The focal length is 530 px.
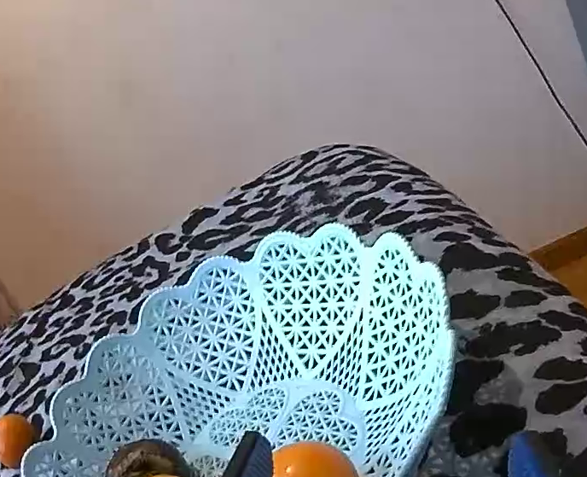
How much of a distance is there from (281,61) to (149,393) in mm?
1047

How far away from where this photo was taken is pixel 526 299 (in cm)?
24.1

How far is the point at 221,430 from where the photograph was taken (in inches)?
10.21

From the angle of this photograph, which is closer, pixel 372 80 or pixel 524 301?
pixel 524 301

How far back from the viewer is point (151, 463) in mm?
223

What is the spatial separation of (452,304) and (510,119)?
1.13 metres

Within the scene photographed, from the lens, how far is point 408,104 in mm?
1232

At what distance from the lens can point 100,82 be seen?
1.21 meters

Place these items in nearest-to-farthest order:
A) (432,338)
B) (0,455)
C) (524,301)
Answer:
(432,338) < (524,301) < (0,455)

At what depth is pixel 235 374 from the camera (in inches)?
11.27

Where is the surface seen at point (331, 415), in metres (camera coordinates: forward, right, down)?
(0.233, 0.016, 0.081)

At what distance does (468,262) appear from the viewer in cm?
29.0

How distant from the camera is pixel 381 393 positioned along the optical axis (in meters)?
0.22

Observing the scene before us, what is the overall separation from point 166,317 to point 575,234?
134.8cm

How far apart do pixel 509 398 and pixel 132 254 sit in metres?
0.49

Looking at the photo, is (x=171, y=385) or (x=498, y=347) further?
(x=171, y=385)

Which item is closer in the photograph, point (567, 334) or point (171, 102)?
point (567, 334)

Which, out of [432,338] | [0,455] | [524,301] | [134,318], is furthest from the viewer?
[134,318]

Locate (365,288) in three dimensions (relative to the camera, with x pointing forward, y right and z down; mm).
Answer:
(251, 35, 24)

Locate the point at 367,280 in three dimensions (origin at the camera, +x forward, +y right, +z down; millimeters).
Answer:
(249, 35, 20)

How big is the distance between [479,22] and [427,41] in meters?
0.14

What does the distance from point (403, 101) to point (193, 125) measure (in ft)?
1.67

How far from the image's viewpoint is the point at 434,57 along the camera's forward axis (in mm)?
1194
